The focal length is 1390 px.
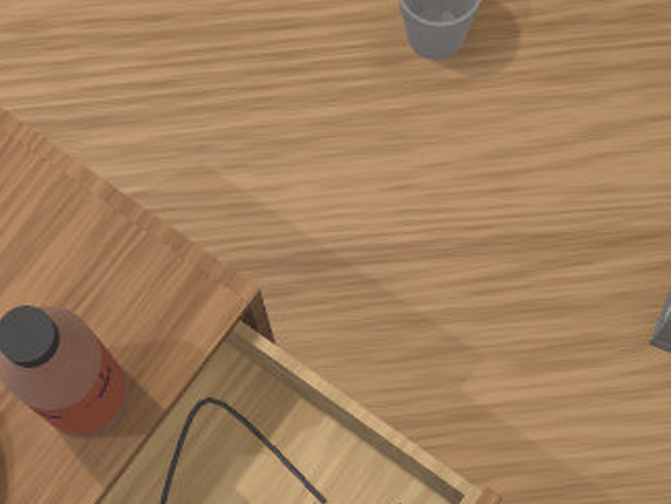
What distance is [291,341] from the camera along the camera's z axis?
117.9 cm

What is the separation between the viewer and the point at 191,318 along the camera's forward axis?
0.868 m

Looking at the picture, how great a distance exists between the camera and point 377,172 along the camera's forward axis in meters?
1.223

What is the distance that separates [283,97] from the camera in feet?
4.091

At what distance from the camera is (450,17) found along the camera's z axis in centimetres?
126.1

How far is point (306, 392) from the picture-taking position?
919 millimetres
